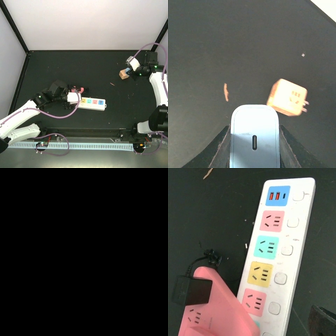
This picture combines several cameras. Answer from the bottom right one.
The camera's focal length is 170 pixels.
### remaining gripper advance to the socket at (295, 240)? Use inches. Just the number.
5.9

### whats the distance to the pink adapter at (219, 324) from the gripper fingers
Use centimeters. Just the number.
14.0

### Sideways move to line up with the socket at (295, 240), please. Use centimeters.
8.6 to the right

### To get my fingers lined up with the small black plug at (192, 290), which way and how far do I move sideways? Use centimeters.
5.2 to the left

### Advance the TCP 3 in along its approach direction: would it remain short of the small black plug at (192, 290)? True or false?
true

